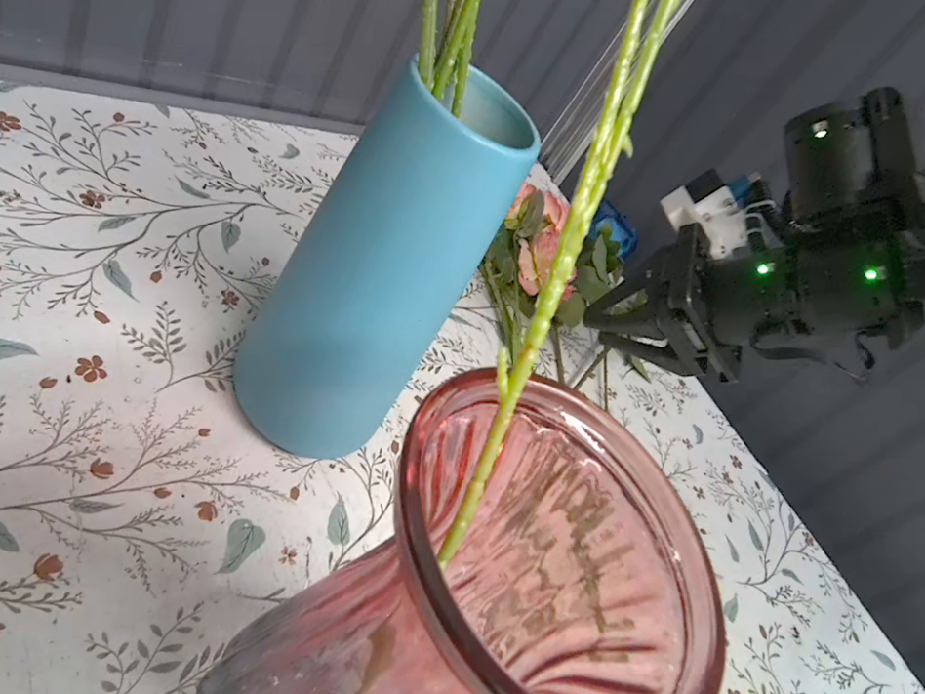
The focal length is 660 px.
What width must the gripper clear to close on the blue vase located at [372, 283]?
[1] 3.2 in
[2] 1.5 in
[1]

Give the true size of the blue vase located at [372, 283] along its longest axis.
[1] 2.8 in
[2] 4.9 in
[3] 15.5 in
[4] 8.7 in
[4]

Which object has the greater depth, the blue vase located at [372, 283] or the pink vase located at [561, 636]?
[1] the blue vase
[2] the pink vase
[1]

